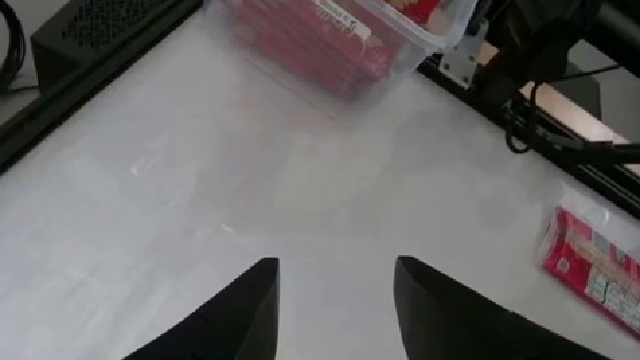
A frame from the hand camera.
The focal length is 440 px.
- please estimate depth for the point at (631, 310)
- 50.5 cm
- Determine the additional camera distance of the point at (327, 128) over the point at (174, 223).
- 12.6 cm
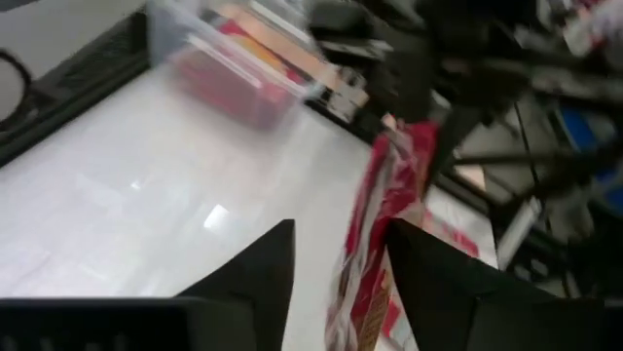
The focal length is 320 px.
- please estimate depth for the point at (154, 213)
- 37.5 cm
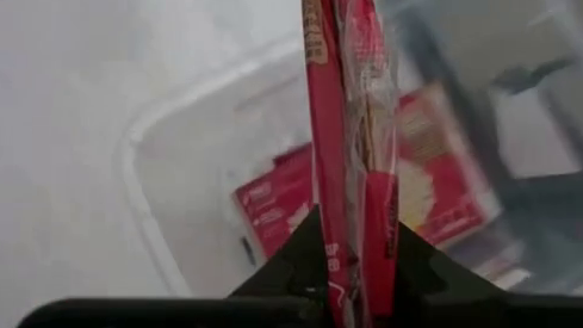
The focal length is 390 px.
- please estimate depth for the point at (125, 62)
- 34.3 cm
